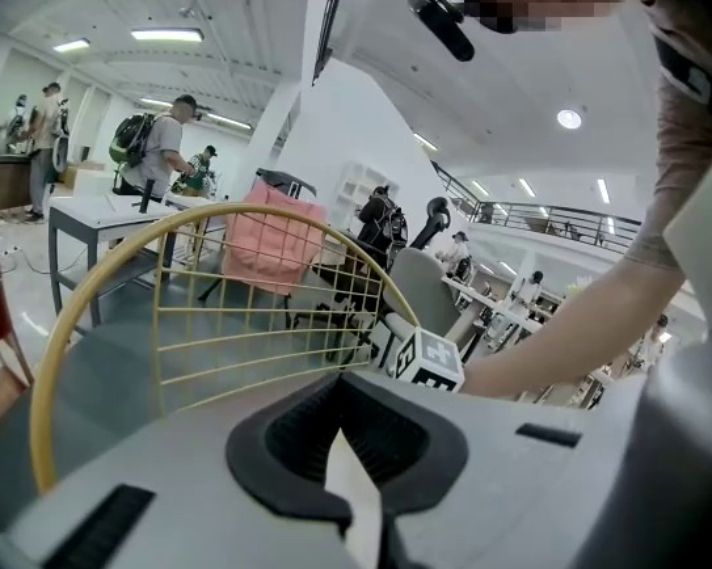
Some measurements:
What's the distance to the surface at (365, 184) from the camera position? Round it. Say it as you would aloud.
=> eleven feet
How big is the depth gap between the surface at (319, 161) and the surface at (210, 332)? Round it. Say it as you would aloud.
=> seven feet
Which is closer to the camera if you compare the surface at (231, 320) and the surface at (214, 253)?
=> the surface at (231, 320)
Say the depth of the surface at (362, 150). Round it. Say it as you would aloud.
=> ten feet
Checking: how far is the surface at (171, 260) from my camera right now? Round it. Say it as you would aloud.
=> three feet
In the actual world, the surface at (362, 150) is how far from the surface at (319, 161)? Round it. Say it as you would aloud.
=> three feet
